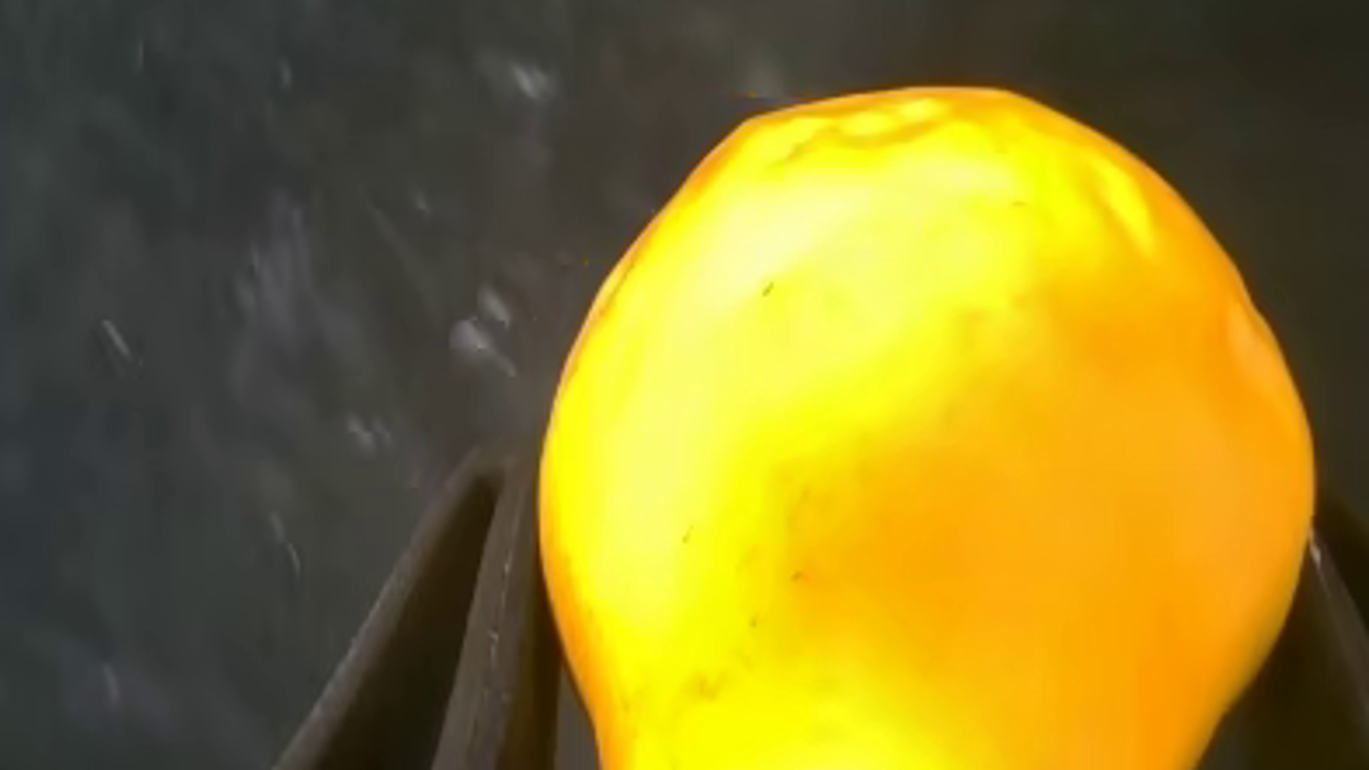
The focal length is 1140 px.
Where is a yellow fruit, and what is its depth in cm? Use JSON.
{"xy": [931, 461], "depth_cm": 7.1}
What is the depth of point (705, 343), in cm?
7.8
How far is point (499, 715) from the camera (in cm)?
8.6
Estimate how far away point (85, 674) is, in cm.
18.9
